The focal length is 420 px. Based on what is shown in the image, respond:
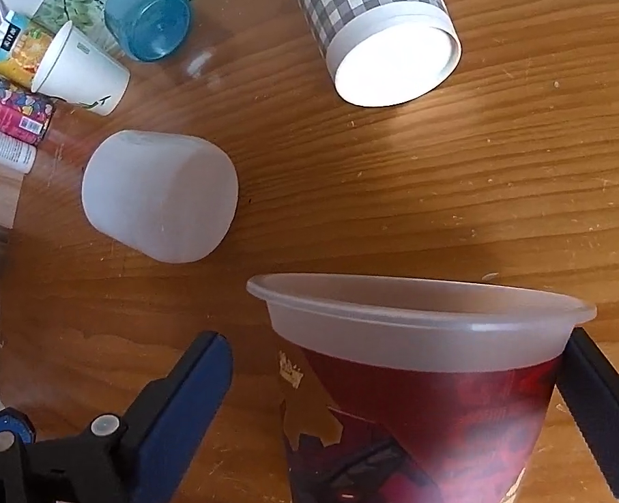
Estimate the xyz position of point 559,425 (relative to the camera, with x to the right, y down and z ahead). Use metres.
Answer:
(0.082, 0.063, 0.117)

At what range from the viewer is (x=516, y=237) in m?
0.139

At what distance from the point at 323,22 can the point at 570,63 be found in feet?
0.337

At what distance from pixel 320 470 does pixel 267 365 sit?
0.108 m

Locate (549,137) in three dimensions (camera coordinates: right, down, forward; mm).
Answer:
(90, -43, 137)

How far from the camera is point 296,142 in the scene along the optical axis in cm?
21.0

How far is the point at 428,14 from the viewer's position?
0.426 feet

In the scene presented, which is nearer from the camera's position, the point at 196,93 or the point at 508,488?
the point at 508,488

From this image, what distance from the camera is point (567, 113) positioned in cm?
13.4

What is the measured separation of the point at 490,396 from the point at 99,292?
11.95 inches

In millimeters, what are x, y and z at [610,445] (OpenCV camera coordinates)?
(61, 44, 67)

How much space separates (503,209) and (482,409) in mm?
93

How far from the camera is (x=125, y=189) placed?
0.201 m

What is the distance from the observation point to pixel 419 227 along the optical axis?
0.162m

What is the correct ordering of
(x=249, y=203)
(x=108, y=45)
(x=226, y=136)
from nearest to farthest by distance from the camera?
(x=249, y=203) → (x=226, y=136) → (x=108, y=45)

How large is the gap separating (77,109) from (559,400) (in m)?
0.540

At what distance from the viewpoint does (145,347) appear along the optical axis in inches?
9.96

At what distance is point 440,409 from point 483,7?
180 mm

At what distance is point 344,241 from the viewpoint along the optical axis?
7.14 inches

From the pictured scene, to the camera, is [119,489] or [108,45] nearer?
[119,489]

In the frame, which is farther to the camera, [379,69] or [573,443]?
[379,69]

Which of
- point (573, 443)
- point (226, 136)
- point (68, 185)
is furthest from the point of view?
point (68, 185)

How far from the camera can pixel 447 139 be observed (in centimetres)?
16.2
